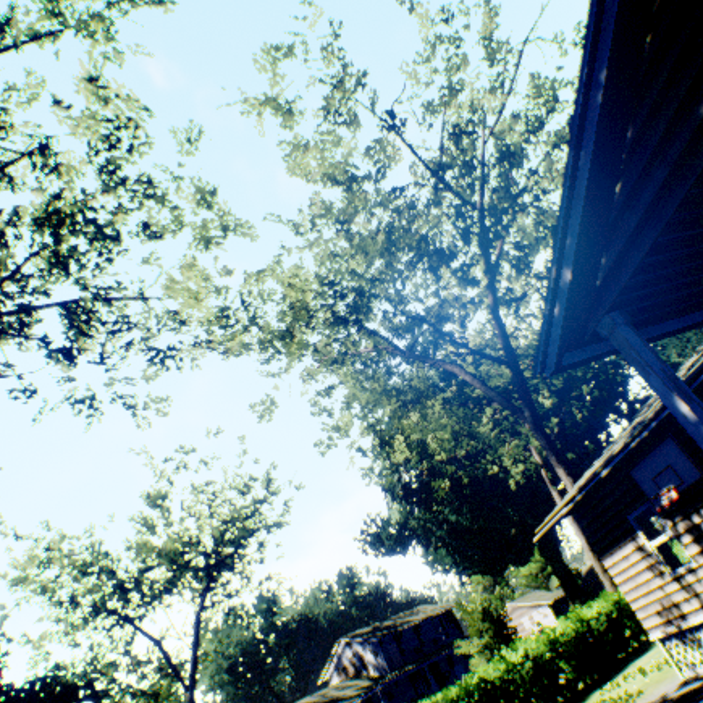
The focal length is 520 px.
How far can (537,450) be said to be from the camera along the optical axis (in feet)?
106

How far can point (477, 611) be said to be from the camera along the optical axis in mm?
23094

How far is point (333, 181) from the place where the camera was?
20251mm

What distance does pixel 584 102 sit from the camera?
408cm

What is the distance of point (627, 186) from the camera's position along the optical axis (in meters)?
4.51

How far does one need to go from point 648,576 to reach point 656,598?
0.56 metres

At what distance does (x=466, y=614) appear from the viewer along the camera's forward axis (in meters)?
23.5

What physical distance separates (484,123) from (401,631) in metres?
46.2

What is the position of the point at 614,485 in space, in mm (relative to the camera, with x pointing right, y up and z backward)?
(6748, -3412, -12504)

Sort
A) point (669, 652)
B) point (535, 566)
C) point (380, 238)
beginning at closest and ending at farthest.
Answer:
point (669, 652), point (380, 238), point (535, 566)

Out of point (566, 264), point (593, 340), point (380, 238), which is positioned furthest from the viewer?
point (380, 238)

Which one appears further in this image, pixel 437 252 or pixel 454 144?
pixel 437 252

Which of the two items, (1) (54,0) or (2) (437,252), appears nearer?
(1) (54,0)

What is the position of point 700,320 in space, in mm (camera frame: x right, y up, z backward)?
(4335, 381, -5983)

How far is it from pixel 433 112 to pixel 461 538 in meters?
36.8

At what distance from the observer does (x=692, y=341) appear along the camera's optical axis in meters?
48.8

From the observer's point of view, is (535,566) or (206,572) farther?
(535,566)

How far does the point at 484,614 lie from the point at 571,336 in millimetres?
21753

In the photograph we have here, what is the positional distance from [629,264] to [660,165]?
0.92 m

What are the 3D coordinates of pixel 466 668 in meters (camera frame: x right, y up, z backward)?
(11.45, -30.97, -49.40)

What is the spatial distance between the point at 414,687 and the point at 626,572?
41060 millimetres

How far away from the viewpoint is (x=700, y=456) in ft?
32.6

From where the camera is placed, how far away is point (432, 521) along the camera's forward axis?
155 ft
